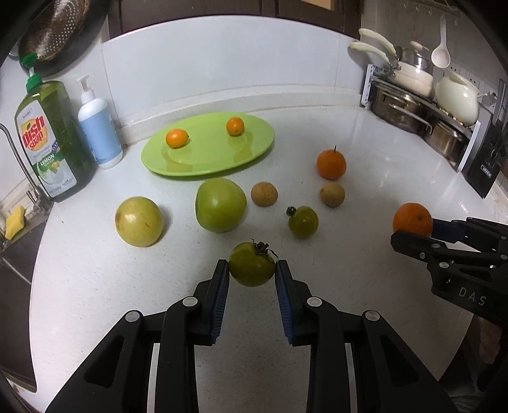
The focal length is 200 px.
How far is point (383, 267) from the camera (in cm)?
15.7
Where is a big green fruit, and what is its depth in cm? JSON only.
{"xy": [221, 201], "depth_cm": 16.2}
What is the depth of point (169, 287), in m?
0.151
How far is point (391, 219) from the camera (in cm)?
19.7
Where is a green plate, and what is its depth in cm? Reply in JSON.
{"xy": [210, 151], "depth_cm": 29.0}
